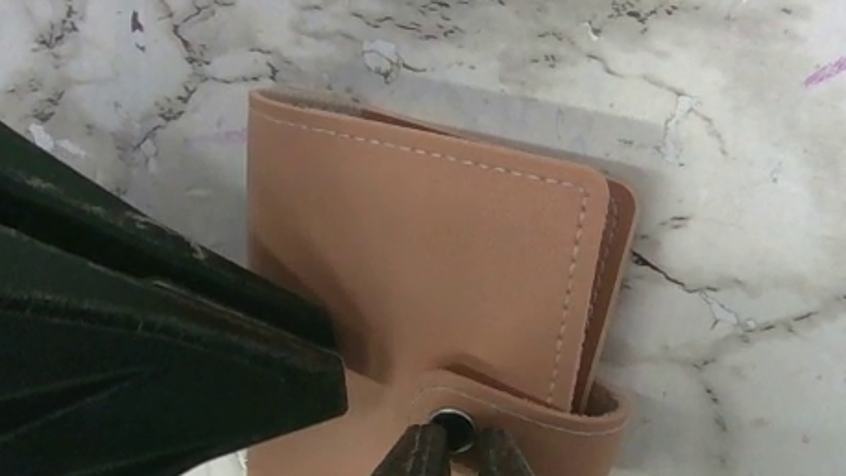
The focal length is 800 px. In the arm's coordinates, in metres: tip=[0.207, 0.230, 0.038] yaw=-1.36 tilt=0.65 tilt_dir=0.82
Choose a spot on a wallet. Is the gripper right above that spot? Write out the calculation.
Wallet: pixel (449, 237)
Where the gripper would land: (514, 393)
Gap right in the picture ≈ -0.004 m
Gap up in the picture ≈ 0.038 m
Picture right, in the arm's axes = (cos(yaw), sin(yaw)) = (cos(-1.36), sin(-1.36)) = (0.209, -0.978)
Picture up, in the arm's axes = (-sin(yaw), cos(yaw)) = (0.978, 0.209)
Move = gap right × picture right + gap up × picture up = -0.004 × (0.209, -0.978) + 0.038 × (0.978, 0.209) = (0.036, 0.012) m
New position = tip + move = (0.207, 0.230) + (0.036, 0.012) = (0.243, 0.242) m
Length of the move = √(0.036² + 0.012²) = 0.038 m
Lined up (within 0.02 m)? 0.038 ≥ 0.02, so no
